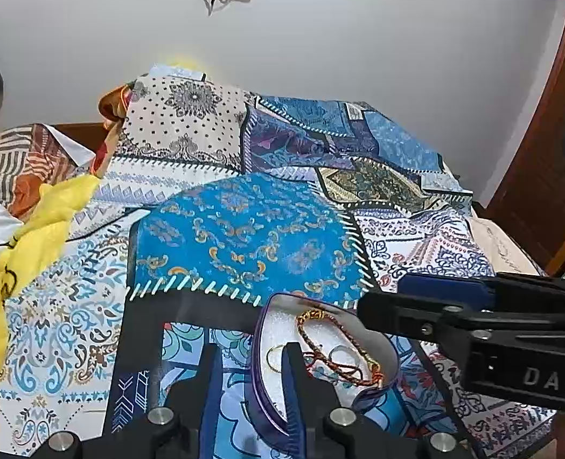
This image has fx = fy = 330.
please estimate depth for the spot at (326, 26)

Approximately 128.3 cm.

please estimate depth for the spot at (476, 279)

Approximately 15.9 cm.

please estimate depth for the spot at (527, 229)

Approximately 168.3 cm.

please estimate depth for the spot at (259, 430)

Approximately 16.6 cm.

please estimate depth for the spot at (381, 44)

Approximately 137.4 cm.

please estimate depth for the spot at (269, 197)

Approximately 39.8 cm.

